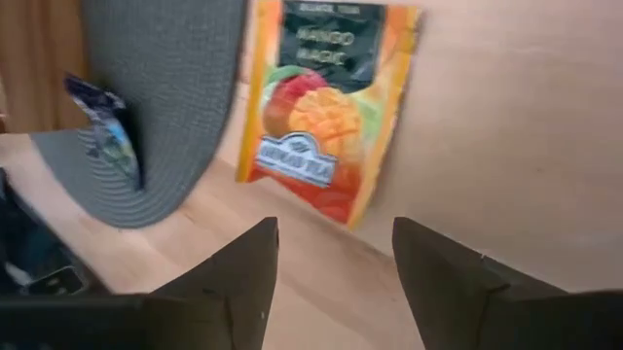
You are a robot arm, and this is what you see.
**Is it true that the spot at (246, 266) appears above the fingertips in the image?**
No.

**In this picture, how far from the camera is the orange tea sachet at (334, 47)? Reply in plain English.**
4.4 inches from the camera.

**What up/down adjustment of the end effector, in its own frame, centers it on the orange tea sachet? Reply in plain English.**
Move 2.3 inches up.

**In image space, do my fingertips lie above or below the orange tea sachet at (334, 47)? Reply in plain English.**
The fingertips appear below the orange tea sachet at (334, 47) in the picture.

